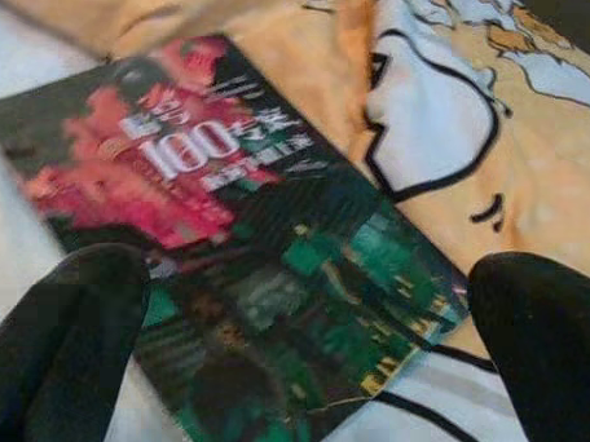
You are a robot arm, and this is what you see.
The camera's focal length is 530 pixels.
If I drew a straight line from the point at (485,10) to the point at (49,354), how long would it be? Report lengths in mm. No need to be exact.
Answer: about 710 mm
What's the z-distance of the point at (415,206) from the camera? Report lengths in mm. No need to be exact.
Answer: about 258 mm
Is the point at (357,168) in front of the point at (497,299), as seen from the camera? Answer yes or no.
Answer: no
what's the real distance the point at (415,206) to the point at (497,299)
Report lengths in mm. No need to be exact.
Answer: about 166 mm
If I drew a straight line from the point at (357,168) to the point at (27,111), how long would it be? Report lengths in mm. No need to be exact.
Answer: about 157 mm
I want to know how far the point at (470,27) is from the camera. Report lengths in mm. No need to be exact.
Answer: about 581 mm
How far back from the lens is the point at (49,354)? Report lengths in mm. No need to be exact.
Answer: about 62 mm
